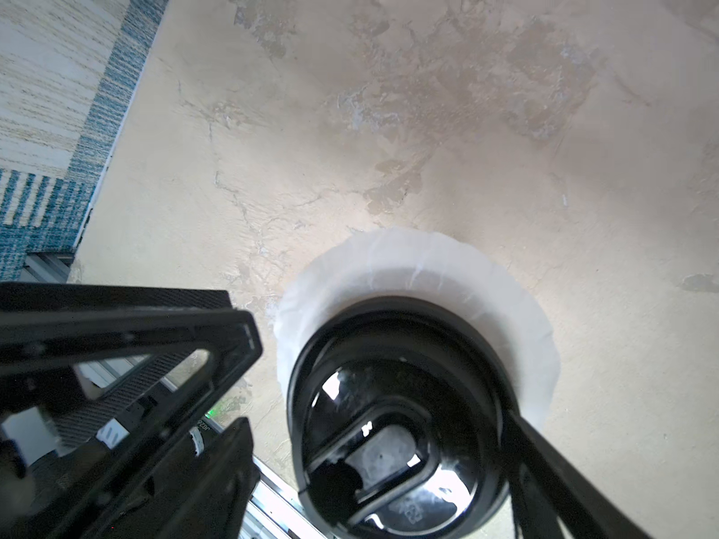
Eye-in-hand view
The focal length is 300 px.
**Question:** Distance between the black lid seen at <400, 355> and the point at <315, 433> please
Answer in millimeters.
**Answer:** 40 millimeters

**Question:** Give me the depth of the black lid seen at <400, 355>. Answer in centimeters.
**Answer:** 9.8 centimeters

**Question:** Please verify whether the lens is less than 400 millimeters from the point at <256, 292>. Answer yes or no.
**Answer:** yes

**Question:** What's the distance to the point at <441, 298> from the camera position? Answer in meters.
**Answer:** 0.115 meters

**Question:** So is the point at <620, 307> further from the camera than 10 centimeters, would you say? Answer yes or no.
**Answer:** yes

